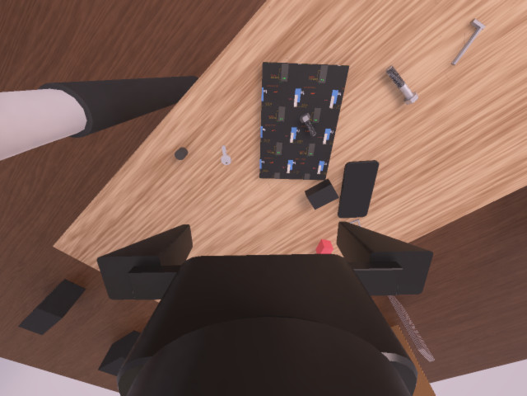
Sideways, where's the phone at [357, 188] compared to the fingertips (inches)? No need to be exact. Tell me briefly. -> Around 8 inches to the right.
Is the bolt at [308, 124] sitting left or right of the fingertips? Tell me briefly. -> I'd say right.
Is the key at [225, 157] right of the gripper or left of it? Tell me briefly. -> The key at [225, 157]? left.
